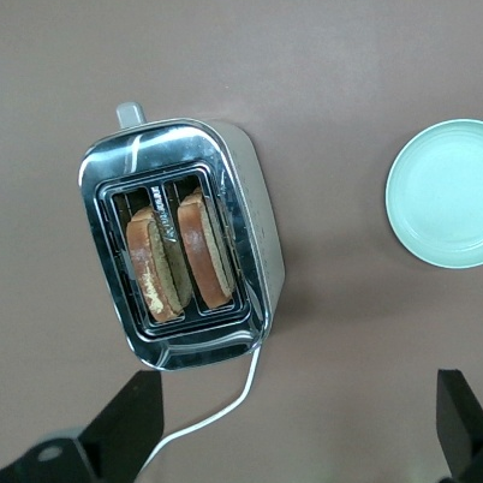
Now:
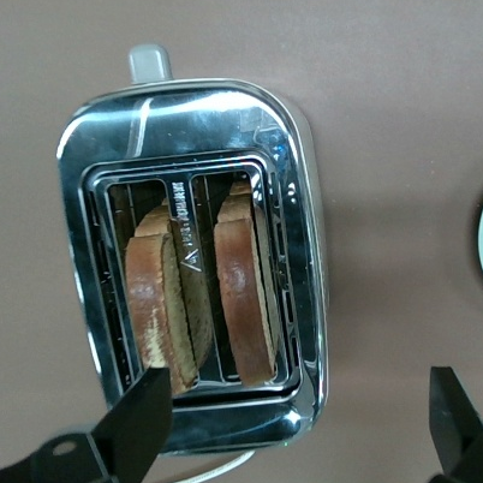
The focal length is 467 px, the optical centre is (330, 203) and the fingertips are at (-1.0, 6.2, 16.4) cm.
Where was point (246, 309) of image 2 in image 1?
[201, 257]
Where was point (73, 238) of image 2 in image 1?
[93, 230]
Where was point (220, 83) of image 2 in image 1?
[174, 122]
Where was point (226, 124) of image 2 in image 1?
[179, 146]
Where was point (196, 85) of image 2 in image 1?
[159, 125]
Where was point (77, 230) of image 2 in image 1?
[95, 224]
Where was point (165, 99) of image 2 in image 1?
[140, 136]
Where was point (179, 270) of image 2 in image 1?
[162, 242]
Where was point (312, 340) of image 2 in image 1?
[254, 279]
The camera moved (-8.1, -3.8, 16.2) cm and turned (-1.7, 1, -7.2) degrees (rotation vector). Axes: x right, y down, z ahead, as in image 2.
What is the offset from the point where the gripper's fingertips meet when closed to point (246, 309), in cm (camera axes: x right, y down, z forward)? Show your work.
In image 1: (201, 257)
Lens distortion: small
Corrected for the turn = (201, 257) rotated by (1.7, -1, 7.2) degrees = (188, 226)
Disparity in y = 226 - 309 = -83 px
Pixels from centre = 226 - 203 = 23 px
Depth = (focal length · move down - pixels from centre · move ahead) / disparity = (467 · (-3.8) - 23 · 16.2) / (-83) = (-1774.6 - 372.6) / (-83) = -2147.2 / (-83) = 25.9 cm
Right of the camera = (x - centre x) · depth / focal length = (246 - 330) · 25.9 / 467 = -4.7 cm
Down from the camera = (y - centre y) · depth / focal length = (309 - 203) · 25.9 / 467 = 5.9 cm
From the fingertips = (right, down, depth) - fingertips = (-4.7, 5.9, 25.9) - (-1.0, 6.2, 16.4) = (-3.7, -0.3, 9.5) cm
Between the fingers? no
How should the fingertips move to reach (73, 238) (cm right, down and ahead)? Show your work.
In image 1: (93, 230)
Lens distortion: small
Corrected for the turn = (93, 230) rotated by (1.7, -1, 7.2) degrees = (82, 186)
Disparity in y = 186 - 238 = -52 px
Pixels from centre = 186 - 203 = -17 px
Depth = (focal length · move down - pixels from centre · move ahead) / disparity = (467 · (-3.8) - (-17) · 16.2) / (-52) = (-1774.6 - (-275.4)) / (-52) = -1499.2 / (-52) = 28.8 cm
Right of the camera ≈ -16.0 cm
Down from the camera ≈ 2.2 cm
From the fingertips = (right, down, depth) - fingertips = (-16.0, 2.2, 28.8) - (-1.0, 6.2, 16.4) = (-15.0, -4.0, 12.4) cm
Between the fingers? no
